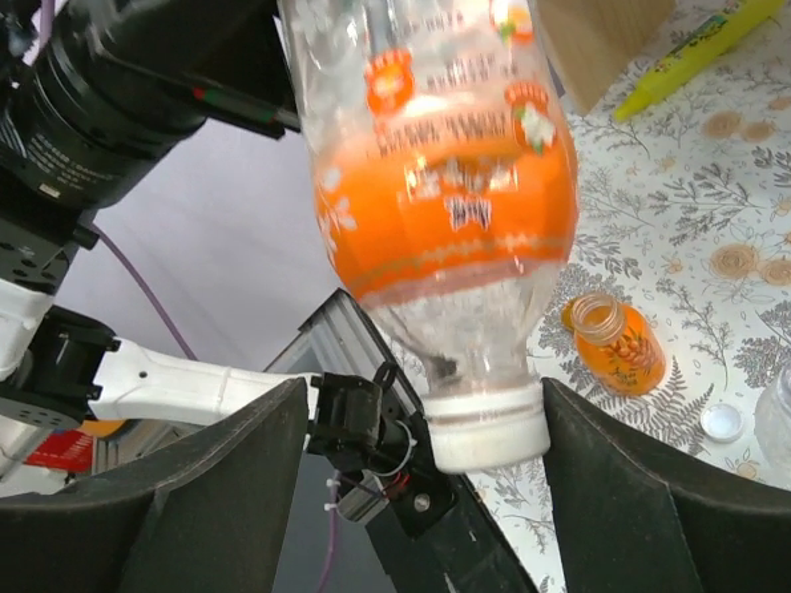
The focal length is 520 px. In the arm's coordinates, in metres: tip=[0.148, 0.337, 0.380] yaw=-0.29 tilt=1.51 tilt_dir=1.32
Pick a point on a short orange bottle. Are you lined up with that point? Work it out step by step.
Short orange bottle: at (618, 346)
Where the gripper would land if it went straight down: (693, 585)
Error right in the image: about 0.007 m, after correcting for the viewing angle (in raw pixels, the point is left of the landing spot)
Error up in the image: about 0.164 m
Image right, in the arm's axes = (cos(yaw), sin(yaw)) = (cos(-0.29), sin(-0.29)) = (0.958, -0.286)
Image up, in the arm's axes = (-sin(yaw), cos(yaw)) = (0.286, 0.958)
Move = error right * image right + error up * image up = 0.007 * (0.958, -0.286) + 0.164 * (0.286, 0.958) = (0.054, 0.155) m
Target = tip + move = (0.148, 0.337) + (0.054, 0.155) = (0.202, 0.492) m
Length of the move = sqrt(0.054^2 + 0.155^2) = 0.164 m
Lined up (within 0.02 m)? 0.164 >= 0.02, so no
